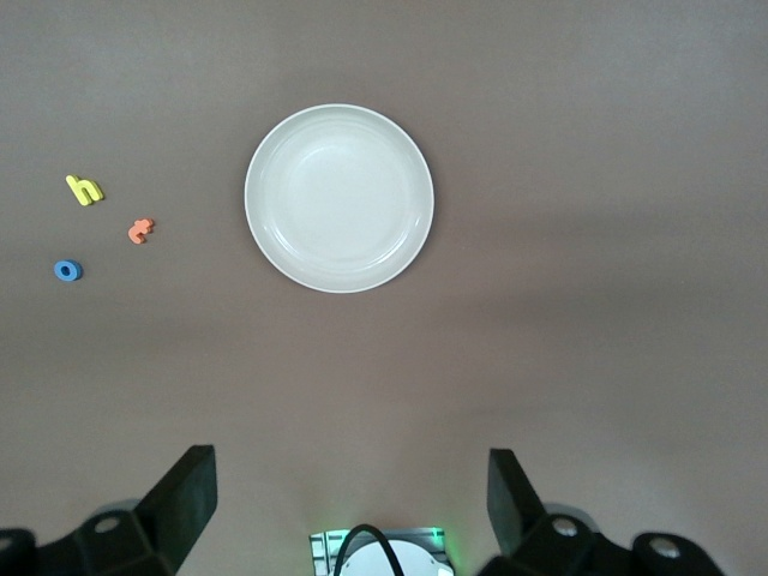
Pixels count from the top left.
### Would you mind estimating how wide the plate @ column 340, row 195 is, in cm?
19.8 cm.

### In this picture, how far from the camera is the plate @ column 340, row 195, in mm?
504 mm.

